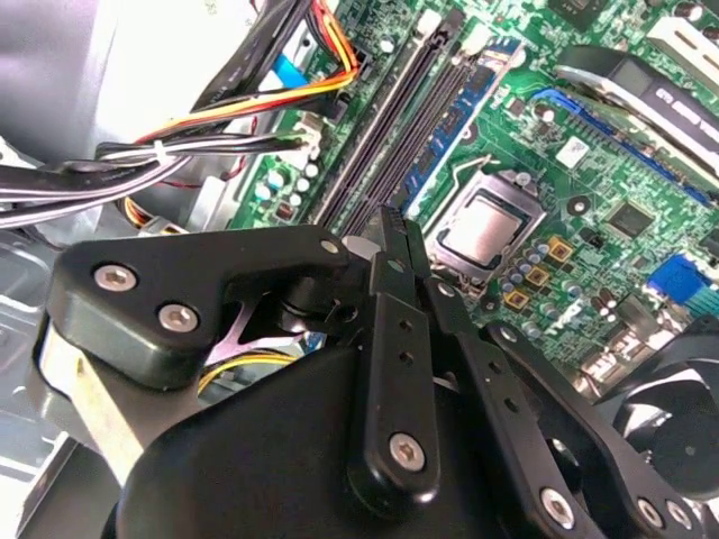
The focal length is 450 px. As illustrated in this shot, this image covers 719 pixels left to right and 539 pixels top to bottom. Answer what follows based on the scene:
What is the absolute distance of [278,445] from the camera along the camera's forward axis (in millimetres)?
65

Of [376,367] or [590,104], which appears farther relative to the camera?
[590,104]

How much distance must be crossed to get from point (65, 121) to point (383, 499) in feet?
0.842

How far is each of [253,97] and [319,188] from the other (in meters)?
0.068

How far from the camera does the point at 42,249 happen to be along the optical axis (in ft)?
0.814

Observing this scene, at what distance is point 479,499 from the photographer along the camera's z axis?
0.072 meters

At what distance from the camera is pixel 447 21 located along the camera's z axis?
0.182 metres

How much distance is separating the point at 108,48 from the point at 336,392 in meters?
0.220

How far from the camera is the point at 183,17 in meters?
0.207

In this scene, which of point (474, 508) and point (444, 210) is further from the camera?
point (444, 210)

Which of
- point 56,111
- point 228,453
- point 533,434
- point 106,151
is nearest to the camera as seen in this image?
point 228,453

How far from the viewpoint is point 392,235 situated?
0.151 meters

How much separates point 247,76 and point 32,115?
0.150 meters

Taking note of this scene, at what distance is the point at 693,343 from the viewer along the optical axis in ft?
0.681

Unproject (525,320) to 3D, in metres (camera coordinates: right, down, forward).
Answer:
(0.103, 0.034, 0.274)

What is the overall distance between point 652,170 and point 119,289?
0.248 meters

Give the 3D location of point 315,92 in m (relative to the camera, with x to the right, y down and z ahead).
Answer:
(-0.016, -0.065, 0.168)

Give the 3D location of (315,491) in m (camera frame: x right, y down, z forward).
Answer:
(-0.006, 0.031, 0.061)

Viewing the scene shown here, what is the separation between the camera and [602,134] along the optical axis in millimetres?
216

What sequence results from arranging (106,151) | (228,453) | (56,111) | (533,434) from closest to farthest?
1. (228,453)
2. (533,434)
3. (106,151)
4. (56,111)

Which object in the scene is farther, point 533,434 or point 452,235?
point 452,235

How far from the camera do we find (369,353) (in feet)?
0.278

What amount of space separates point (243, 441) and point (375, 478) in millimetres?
19
